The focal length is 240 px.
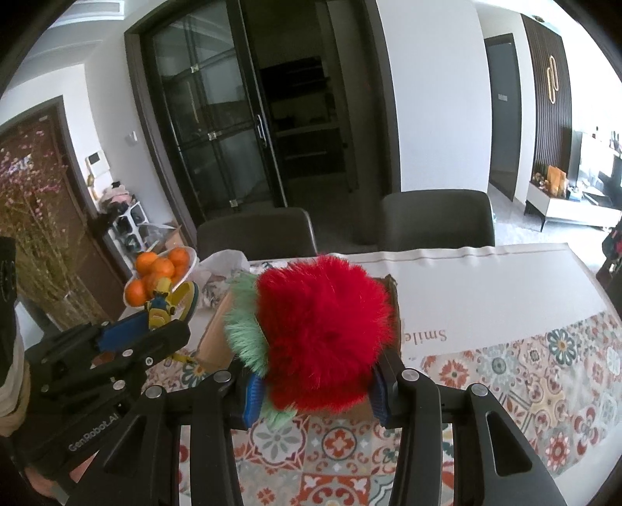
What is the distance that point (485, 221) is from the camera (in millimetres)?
563

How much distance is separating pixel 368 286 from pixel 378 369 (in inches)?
1.33

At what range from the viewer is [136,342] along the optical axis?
0.104 metres

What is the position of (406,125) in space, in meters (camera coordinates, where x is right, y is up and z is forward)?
(0.481, 0.752, 1.035)

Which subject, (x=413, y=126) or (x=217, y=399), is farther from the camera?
(x=413, y=126)

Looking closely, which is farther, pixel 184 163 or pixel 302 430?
pixel 184 163

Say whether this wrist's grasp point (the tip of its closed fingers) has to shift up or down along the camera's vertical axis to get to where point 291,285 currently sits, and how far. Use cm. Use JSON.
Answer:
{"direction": "up", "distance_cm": 3.0}

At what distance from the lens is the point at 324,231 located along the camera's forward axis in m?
2.052

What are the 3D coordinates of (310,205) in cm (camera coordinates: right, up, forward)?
(-5.0, 66.6, 251.1)

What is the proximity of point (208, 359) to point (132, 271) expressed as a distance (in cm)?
203.0

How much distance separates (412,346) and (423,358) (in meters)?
0.031

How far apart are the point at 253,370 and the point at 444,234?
64.9cm

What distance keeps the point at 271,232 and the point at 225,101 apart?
1.128 meters

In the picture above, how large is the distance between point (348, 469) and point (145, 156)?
6.320ft

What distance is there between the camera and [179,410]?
0.061m

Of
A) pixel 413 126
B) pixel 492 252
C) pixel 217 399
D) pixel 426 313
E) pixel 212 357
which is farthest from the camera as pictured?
pixel 413 126

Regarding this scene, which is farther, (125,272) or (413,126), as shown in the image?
(125,272)

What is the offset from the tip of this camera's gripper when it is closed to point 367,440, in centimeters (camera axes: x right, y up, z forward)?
(7.4, -20.5, 13.8)

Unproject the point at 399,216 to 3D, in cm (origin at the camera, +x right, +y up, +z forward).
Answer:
(22.4, 13.7, 59.8)

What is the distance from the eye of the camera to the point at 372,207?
1613mm

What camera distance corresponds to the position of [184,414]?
2.42 inches

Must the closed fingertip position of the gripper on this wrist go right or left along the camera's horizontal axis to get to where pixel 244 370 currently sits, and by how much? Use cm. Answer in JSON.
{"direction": "left", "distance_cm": 2.7}

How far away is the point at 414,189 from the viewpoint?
126.5 centimetres

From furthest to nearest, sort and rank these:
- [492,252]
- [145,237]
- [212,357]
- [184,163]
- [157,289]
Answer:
1. [145,237]
2. [184,163]
3. [492,252]
4. [212,357]
5. [157,289]

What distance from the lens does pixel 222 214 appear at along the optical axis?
1672 mm

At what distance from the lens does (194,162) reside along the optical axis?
141.2 centimetres

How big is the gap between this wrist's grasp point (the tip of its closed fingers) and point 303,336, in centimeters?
4.8
